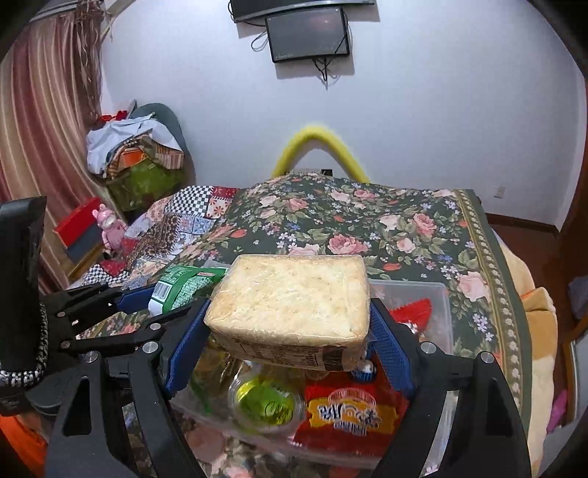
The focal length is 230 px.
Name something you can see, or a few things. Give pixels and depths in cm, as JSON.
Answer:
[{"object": "red zigzag-edged wrapper", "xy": [411, 309], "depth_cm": 12.4}, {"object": "wrapped cracker block", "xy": [290, 298], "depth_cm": 9.5}]

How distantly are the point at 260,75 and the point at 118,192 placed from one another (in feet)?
3.861

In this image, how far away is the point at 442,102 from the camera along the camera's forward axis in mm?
810

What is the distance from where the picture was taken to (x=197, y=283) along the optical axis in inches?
6.15

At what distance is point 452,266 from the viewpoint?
277 millimetres

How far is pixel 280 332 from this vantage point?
0.085 m

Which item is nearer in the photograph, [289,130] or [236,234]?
[236,234]

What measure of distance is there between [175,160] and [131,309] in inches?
55.53

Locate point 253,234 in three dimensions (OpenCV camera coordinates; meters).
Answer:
(-0.058, -0.017, 0.386)

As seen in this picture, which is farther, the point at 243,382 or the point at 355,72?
the point at 355,72

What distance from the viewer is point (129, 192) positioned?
1.200 meters

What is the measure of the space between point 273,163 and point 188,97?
29.41 inches

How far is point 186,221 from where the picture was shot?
81.2cm

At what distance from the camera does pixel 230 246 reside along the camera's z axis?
14.61 inches

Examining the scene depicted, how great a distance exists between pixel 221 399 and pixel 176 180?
4.996ft

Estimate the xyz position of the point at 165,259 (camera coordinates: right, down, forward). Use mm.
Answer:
(-406, 50, 682)

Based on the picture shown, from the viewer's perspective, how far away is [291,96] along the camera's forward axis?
1.053 m

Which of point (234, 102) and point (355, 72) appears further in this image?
point (234, 102)
